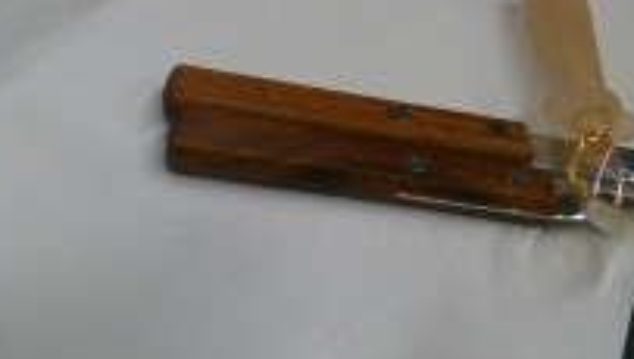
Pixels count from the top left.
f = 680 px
Seen from the camera, the small tan-handled utensil @ column 563, row 26 lies further off than the spot at pixel column 48, row 248 by about 8.2cm.
Between the spot at pixel column 242, row 260 and the spot at pixel column 395, row 29, the greater distance from the camera belongs to the spot at pixel column 395, row 29.
From the lens, the spot at pixel column 385, row 45 is about 22.6cm away.
Taking depth into account, the small tan-handled utensil @ column 563, row 26 and the spot at pixel column 57, row 32 are 15.4cm apart.
